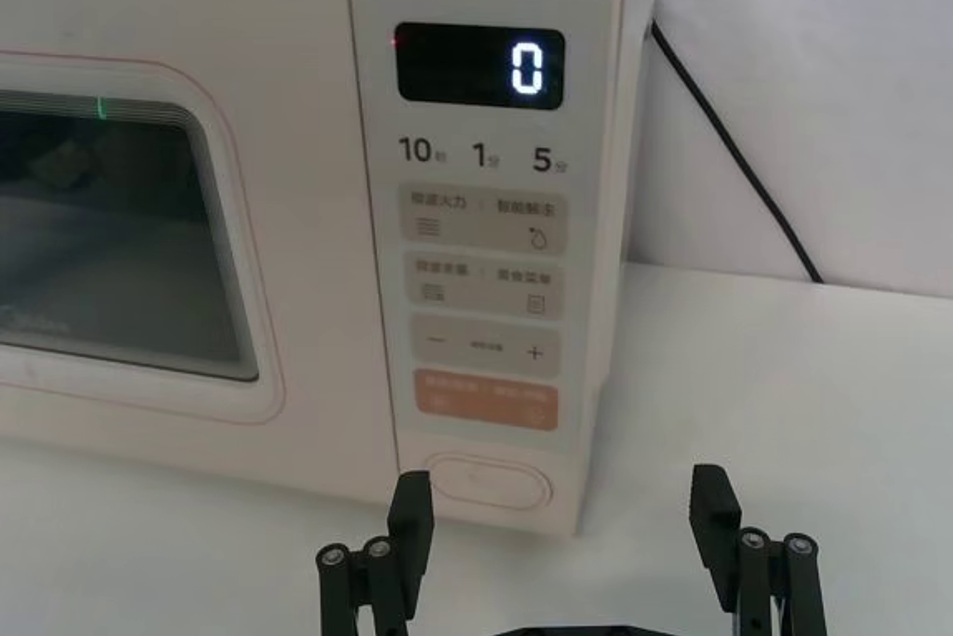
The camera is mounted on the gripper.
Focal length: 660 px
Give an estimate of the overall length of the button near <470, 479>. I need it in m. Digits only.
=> 0.054
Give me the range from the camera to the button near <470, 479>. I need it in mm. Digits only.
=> 286
